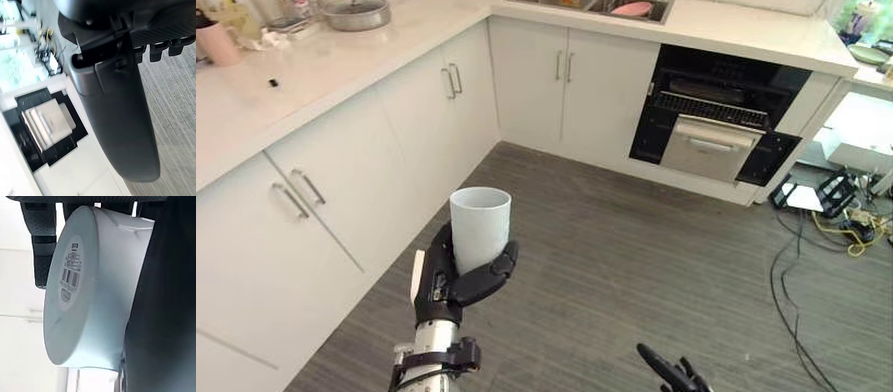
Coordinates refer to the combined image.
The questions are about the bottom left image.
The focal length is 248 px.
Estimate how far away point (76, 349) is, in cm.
8.0
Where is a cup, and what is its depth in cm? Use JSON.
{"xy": [92, 296], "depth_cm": 7.4}
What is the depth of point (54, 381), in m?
1.29
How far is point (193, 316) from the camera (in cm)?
4.7
